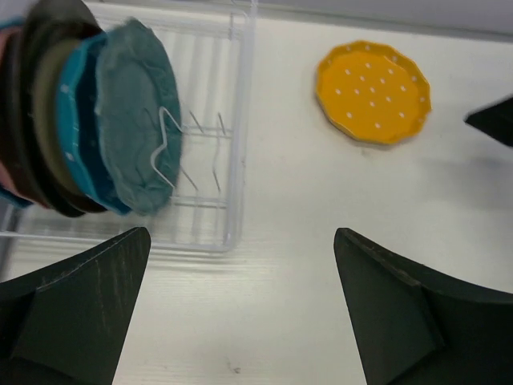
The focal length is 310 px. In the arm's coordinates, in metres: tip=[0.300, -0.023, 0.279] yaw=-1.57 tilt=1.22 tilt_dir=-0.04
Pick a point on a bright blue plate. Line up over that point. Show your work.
Bright blue plate: pixel (75, 96)
Going straight down, the gripper lands at: (224, 279)
Gap right in the picture ≈ -0.130 m
Gap up in the picture ≈ 0.124 m
Picture right, in the arm's axes = (cos(yaw), sin(yaw)) = (cos(-1.57), sin(-1.57)) = (0.001, -1.000)
Picture up, in the arm's axes = (-sin(yaw), cos(yaw)) = (1.000, 0.001)
Move = gap right × picture right + gap up × picture up = -0.130 × (0.001, -1.000) + 0.124 × (1.000, 0.001) = (0.124, 0.130) m
New position = tip + move = (0.300, -0.023) + (0.124, 0.130) = (0.424, 0.107) m
Length of the move = √(0.124² + 0.130²) = 0.180 m
Lined up to begin with (within 0.02 m)? 0.180 ≥ 0.02, so no
